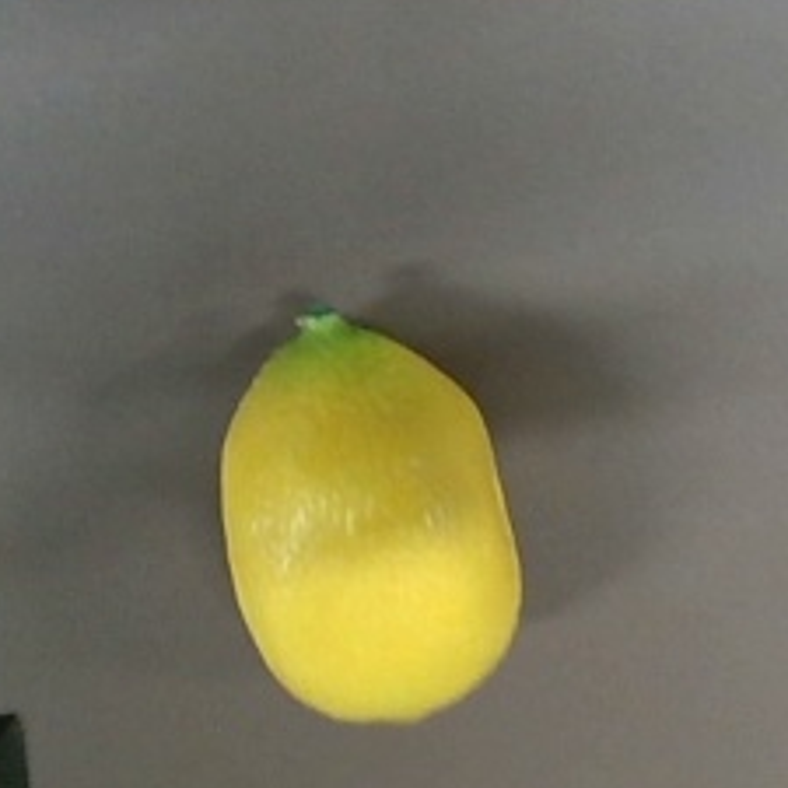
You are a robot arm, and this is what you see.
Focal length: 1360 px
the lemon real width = 2 inches
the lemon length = 3 inches
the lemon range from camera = 10 inches
